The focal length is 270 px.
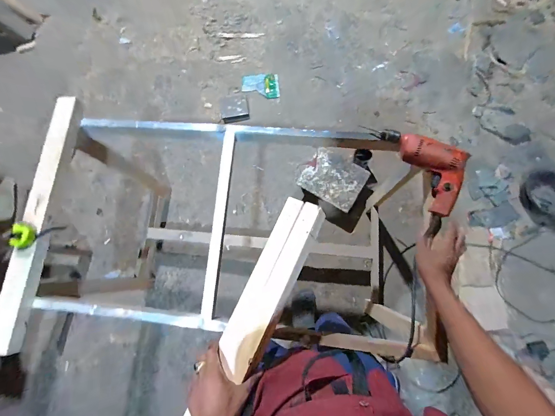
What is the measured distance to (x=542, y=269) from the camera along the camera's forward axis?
4.258 ft

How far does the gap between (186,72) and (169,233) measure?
1.14 m

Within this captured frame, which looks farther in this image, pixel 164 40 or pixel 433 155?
pixel 164 40

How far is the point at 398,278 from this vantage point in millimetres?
1370

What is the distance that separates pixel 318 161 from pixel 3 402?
2.03 m

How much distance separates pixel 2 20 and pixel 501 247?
339.8 centimetres

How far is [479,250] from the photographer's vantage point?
1377 millimetres

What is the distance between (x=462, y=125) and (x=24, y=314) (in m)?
2.08

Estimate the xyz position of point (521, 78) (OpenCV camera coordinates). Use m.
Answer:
(1.606, -0.851, 1.761)

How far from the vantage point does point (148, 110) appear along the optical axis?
1.71m

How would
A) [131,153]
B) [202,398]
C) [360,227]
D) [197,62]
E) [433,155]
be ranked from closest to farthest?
[202,398], [433,155], [360,227], [131,153], [197,62]

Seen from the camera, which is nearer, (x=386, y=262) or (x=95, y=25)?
(x=386, y=262)

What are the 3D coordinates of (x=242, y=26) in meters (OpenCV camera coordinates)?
(-0.252, -1.304, 1.926)

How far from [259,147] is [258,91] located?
1.315 feet

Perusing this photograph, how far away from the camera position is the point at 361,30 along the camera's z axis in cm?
179.8

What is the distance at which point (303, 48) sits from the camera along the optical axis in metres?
1.85

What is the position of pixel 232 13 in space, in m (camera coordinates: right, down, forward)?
(-0.331, -1.422, 1.962)

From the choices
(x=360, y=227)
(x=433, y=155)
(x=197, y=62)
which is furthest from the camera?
(x=197, y=62)

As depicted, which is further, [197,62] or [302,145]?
[197,62]

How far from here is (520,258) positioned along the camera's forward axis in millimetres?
1324

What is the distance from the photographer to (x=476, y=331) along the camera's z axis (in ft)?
1.43

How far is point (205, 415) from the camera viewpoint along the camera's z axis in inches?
17.16

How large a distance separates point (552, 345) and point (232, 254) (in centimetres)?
161.3
